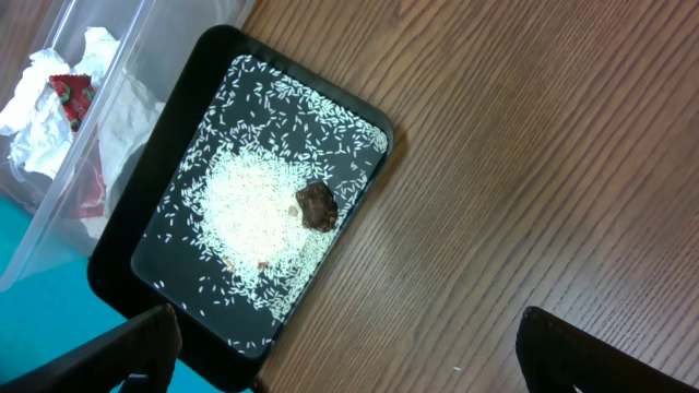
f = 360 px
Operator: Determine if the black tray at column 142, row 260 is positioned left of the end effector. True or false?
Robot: True.
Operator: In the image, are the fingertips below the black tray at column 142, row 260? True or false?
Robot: True.
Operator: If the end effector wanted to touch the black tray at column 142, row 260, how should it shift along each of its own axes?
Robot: 20.8 cm to the left, 13.7 cm down and 22.4 cm forward.
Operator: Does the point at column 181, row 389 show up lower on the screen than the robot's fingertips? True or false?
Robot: True.
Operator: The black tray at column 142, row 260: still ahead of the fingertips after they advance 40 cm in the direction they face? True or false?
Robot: False.
